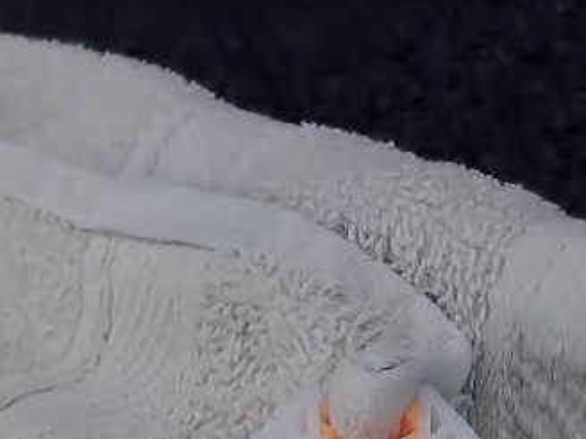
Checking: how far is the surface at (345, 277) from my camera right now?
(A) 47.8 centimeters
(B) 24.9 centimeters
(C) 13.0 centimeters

(C)

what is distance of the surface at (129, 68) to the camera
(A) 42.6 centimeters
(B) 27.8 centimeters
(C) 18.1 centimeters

(C)

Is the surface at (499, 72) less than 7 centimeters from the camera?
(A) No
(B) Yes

(A)

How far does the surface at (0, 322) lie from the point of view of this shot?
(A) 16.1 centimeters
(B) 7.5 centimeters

(A)

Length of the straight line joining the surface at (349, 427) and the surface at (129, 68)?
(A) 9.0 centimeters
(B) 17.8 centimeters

(A)

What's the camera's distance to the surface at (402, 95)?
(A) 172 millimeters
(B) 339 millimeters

(A)

